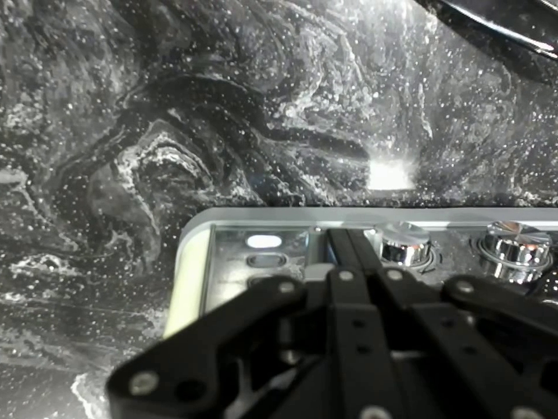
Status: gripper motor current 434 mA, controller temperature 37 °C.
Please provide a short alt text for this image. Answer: Robot gripper above a knobbed device
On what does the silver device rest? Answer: A dark, marble-patterned surface
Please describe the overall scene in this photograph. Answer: A black gripper extends from the bottom of the view over a silver device fitted with shiny metallic knobs. The device rests on a dark surface with a swirling, marble-like pattern and white speckles. A bright reflection of light is visible on the surface.
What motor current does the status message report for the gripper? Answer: 434 mA
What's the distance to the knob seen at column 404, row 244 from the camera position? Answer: 19.7 cm, roughly.
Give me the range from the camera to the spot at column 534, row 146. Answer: 25.2 cm or so.
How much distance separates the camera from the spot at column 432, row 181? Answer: 25.4 cm from the camera.
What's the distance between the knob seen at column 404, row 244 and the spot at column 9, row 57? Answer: Around 21.2 cm, point to point.
